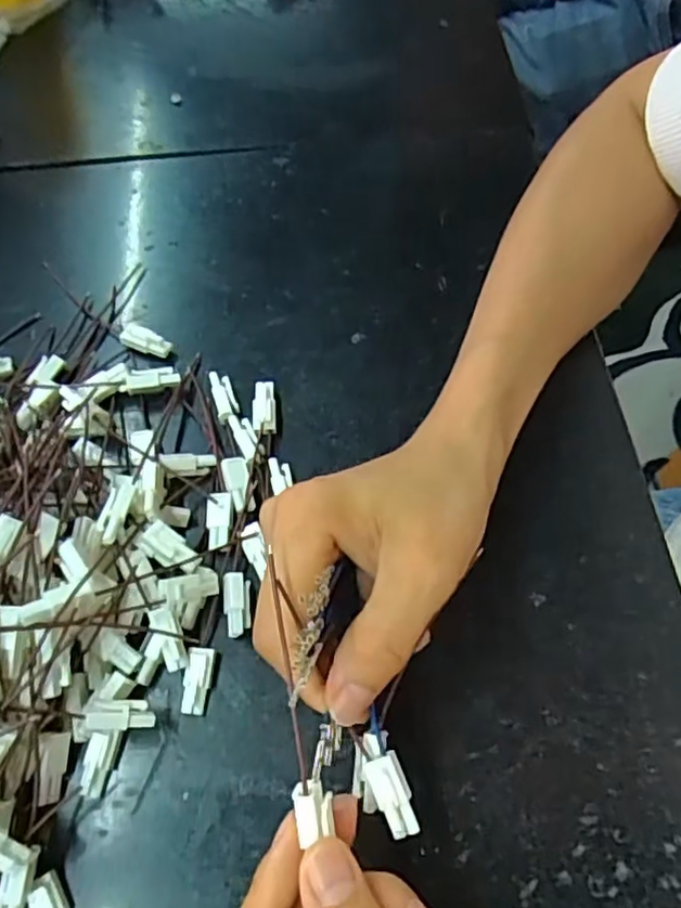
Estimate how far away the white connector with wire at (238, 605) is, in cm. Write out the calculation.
Edge pixels: (236, 571), (237, 638)
Real size ≈ 2.8 cm
Size in the image = sqrt((237 - 236)^2 + (638 - 571)^2) = 67 px
Focal length ≈ 680 px
Depth = focal length * real size / size in the image = 680 * 2.8 / 67 = 28.4 cm
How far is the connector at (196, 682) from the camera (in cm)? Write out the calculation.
Edge pixels: (203, 648), (191, 716)
Real size ≈ 2.7 cm
Size in the image = sqrt((203 - 191)^2 + (716 - 648)^2) = 69 px
Depth = focal length * real size / size in the image = 680 * 2.7 / 69 = 26.6 cm
